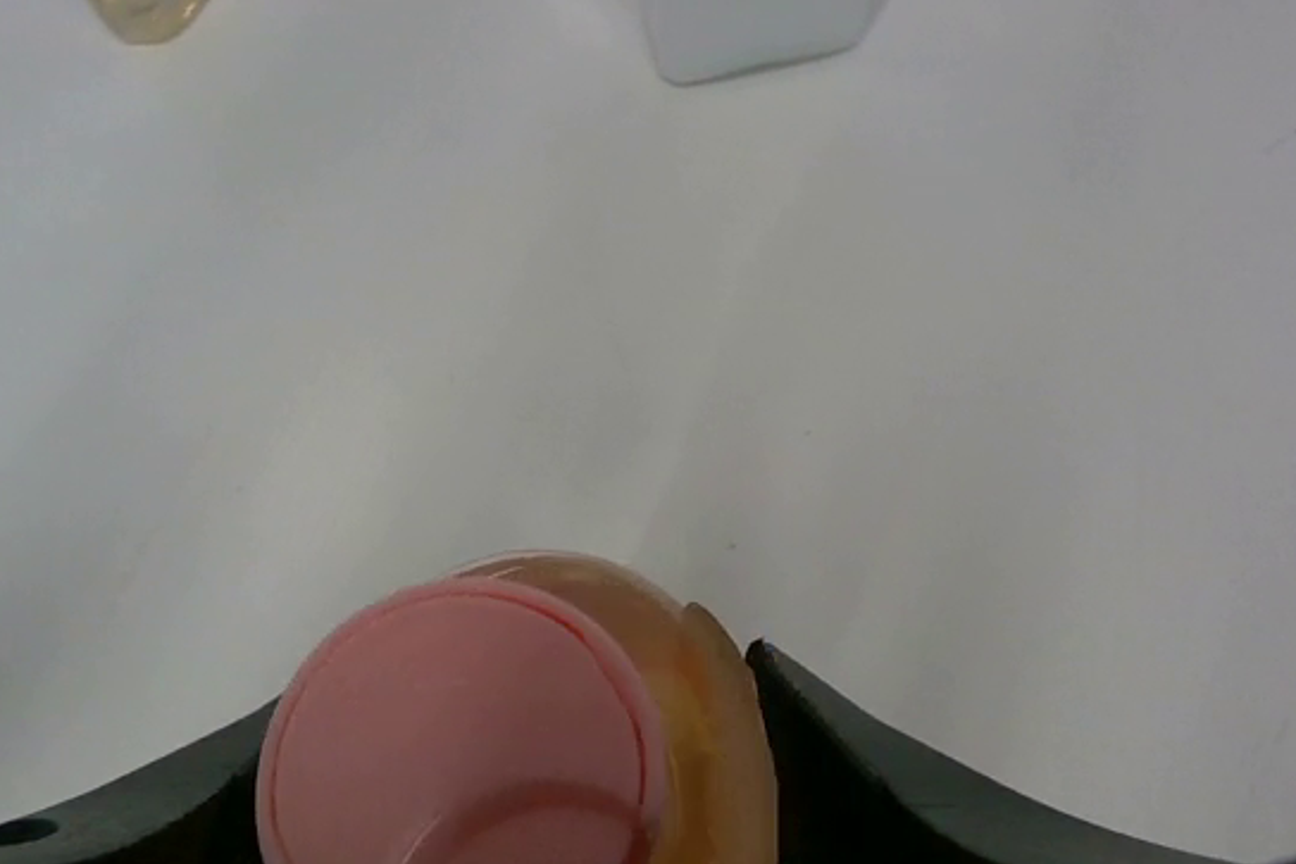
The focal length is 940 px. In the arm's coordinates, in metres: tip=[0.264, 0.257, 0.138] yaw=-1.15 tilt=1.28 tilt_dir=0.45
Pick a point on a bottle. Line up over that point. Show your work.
Bottle: pixel (520, 784)
Going straight down, the gripper lands at: (631, 780)
Offset right in the image ≈ 0.004 m
Offset up in the image ≈ -0.028 m
Image right, in the arm's axes = (cos(yaw), sin(yaw)) = (cos(-1.15), sin(-1.15)) = (0.408, -0.913)
Image up, in the arm's axes = (-sin(yaw), cos(yaw)) = (0.913, 0.408)
Move = offset right × image right + offset up × image up = 0.004 × (0.408, -0.913) + (-0.028) × (0.913, 0.408) = (-0.024, -0.015) m
Target = tip + move = (0.264, 0.257) + (-0.024, -0.015) = (0.240, 0.242) m
Length of the move = √((-0.024)² + (-0.015)²) = 0.028 m
Lined up before the move (within 0.02 m)? 0.028 ≥ 0.02, so no
